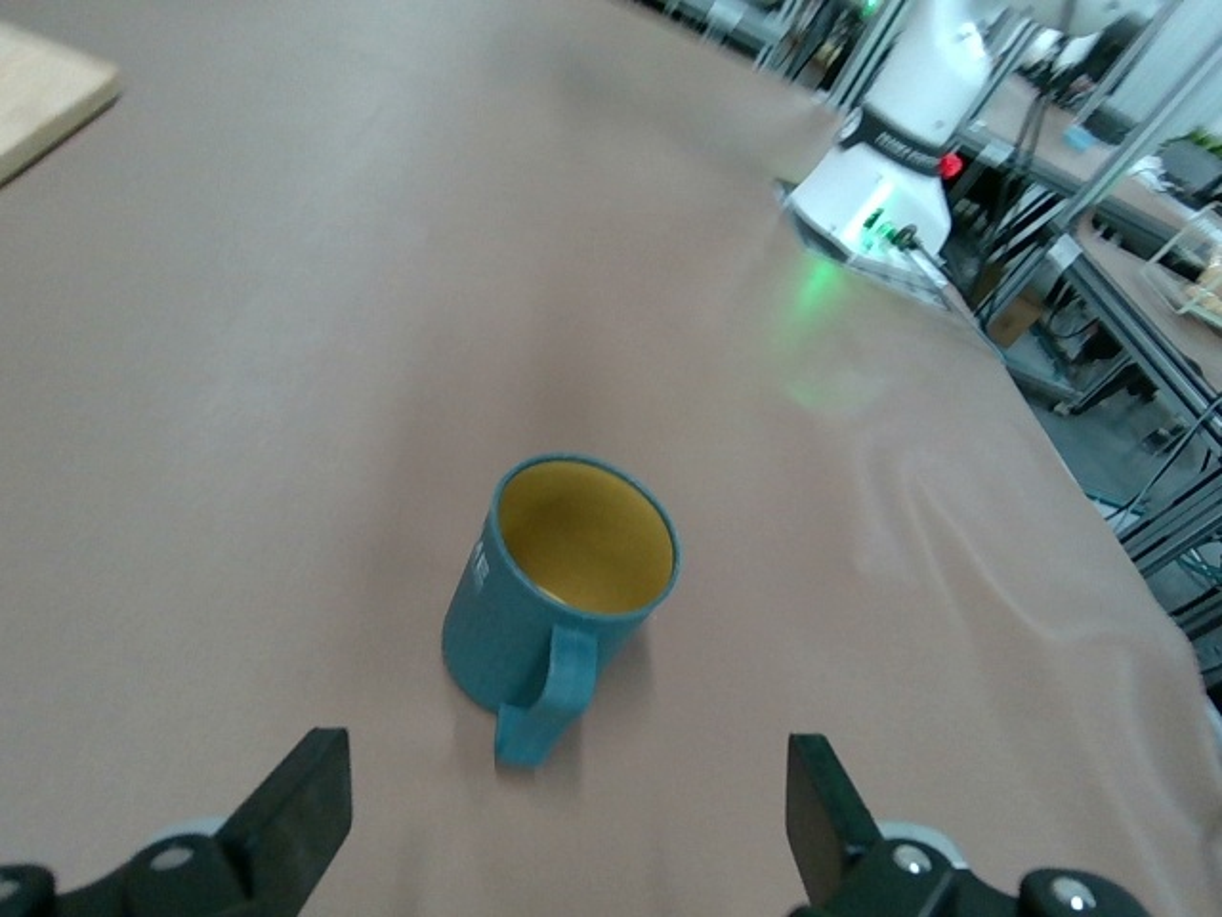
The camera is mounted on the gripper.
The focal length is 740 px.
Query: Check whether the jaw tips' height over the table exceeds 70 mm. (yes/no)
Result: yes
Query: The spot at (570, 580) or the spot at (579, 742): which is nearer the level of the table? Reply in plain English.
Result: It's the spot at (579, 742).
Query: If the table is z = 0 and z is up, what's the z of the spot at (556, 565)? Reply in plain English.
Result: It's 51 mm up.
